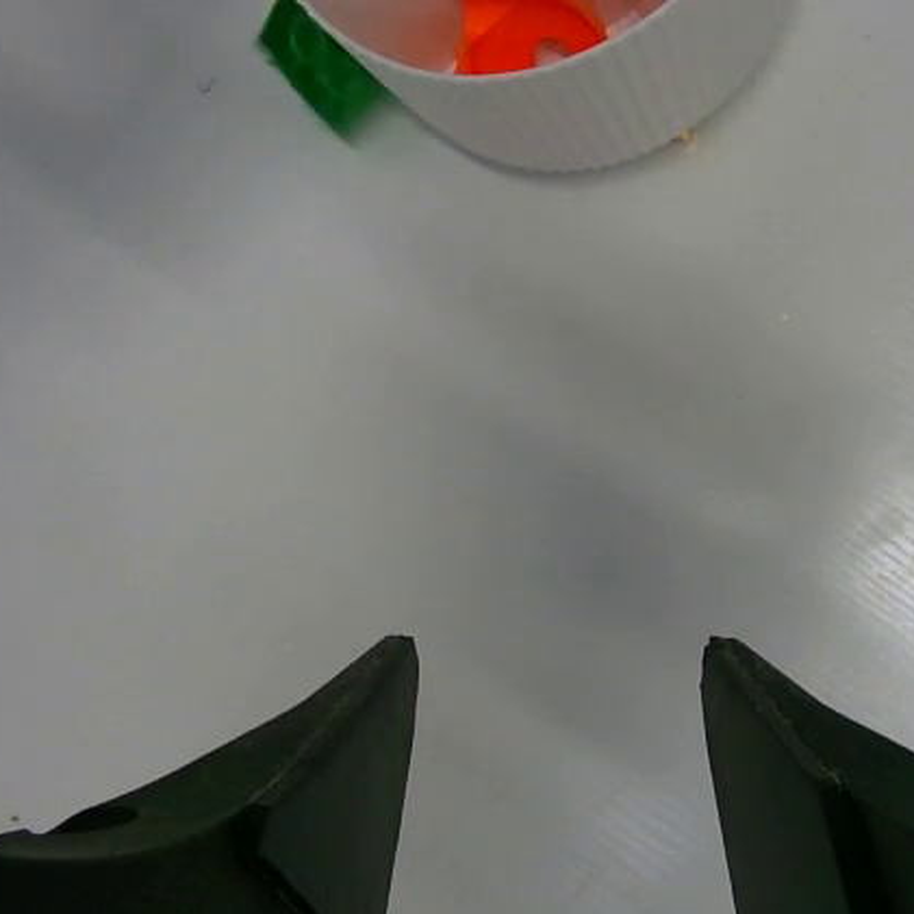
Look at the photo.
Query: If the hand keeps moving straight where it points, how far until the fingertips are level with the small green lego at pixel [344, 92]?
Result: 224 millimeters
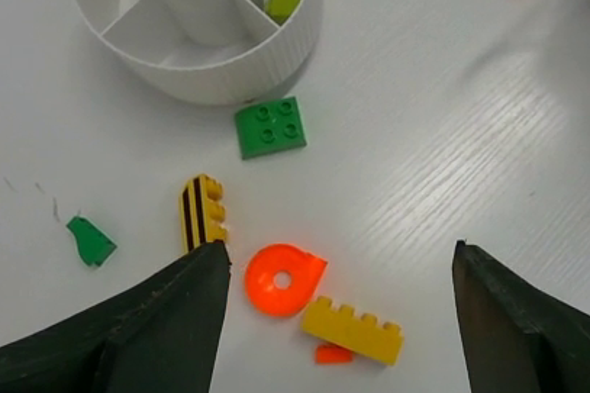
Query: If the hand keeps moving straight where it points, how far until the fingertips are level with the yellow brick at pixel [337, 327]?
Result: 81 millimeters
